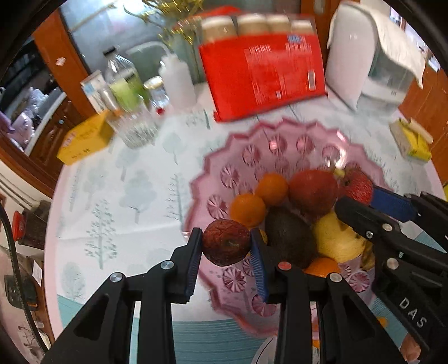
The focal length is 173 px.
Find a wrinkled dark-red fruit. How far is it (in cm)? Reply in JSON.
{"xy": [226, 242], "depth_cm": 10.2}
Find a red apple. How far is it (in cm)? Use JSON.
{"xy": [313, 190], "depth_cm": 17.8}
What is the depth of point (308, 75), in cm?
27.2
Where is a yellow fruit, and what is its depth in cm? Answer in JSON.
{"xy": [334, 238], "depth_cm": 15.2}
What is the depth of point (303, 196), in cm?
18.4
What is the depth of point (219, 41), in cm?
19.5
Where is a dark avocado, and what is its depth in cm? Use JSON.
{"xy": [288, 238], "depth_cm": 16.4}
